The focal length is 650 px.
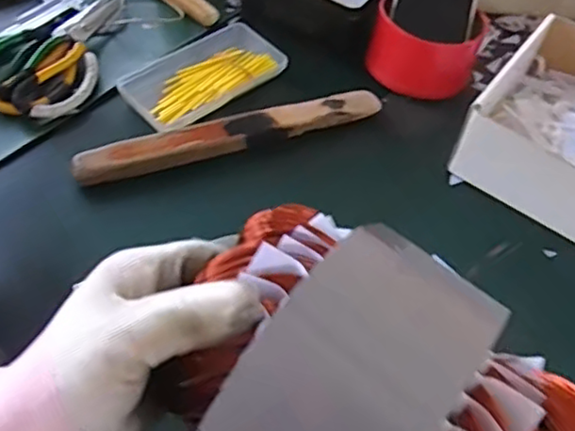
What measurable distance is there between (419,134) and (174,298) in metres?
0.382

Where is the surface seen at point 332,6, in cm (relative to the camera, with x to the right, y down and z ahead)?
(4.3, -20.2, 60.6)

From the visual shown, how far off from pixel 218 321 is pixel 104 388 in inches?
2.04

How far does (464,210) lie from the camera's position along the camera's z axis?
569 millimetres

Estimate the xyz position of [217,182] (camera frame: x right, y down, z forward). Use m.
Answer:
(-0.062, -0.030, 0.563)

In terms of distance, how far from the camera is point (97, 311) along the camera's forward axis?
279 millimetres

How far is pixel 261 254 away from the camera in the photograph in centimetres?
29.9

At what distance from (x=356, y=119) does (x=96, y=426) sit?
394 millimetres

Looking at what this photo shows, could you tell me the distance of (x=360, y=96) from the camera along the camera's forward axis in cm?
59.6

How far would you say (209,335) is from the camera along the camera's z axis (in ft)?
0.906

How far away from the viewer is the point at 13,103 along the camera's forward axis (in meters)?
0.554

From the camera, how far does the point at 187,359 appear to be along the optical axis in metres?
0.282

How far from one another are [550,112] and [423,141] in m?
0.110

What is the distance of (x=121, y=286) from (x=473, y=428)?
0.154 metres

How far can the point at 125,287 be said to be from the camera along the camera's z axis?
291mm

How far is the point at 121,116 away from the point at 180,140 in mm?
76

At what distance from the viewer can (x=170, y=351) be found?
0.895 ft

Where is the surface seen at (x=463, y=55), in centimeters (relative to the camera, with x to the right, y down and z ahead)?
(16.6, -15.3, 61.3)
